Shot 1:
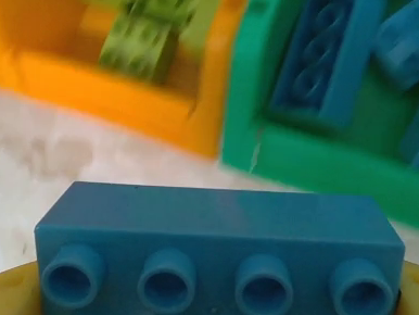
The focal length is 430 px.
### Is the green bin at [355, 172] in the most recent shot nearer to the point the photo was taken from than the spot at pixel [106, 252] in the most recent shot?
no

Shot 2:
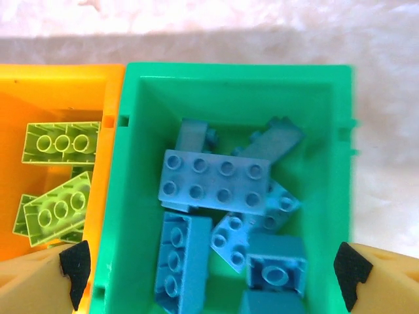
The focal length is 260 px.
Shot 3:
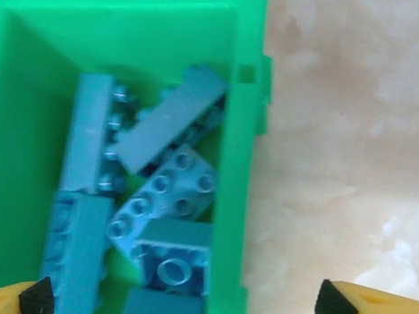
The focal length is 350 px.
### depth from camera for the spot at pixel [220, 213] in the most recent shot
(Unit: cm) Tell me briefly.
It's roughly 11.8 cm from the lens.

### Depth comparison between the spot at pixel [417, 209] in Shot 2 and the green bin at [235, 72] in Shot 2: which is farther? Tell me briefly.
I'd go with the spot at pixel [417, 209] in Shot 2.

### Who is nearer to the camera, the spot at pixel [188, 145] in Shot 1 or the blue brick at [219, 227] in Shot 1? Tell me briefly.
Pretty sure it's the blue brick at [219, 227] in Shot 1.

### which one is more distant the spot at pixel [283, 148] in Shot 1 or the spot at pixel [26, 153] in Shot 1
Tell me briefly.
My answer is the spot at pixel [26, 153] in Shot 1.

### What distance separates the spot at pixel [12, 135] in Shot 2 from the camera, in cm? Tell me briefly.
I'd estimate 19.5 cm.

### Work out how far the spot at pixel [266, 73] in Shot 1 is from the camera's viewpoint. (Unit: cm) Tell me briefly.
I'd say 16.7 cm.

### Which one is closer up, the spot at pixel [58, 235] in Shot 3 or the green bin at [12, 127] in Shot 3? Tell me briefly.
The green bin at [12, 127] in Shot 3, by the look of it.

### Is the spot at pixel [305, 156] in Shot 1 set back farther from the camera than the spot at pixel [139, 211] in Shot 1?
yes

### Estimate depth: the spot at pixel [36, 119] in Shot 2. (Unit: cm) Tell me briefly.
Somewhere near 21.2 cm.

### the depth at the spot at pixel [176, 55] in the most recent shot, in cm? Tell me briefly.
Maybe 17.0 cm.

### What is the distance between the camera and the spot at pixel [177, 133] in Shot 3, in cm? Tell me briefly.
The camera is 17.1 cm from the spot at pixel [177, 133] in Shot 3.

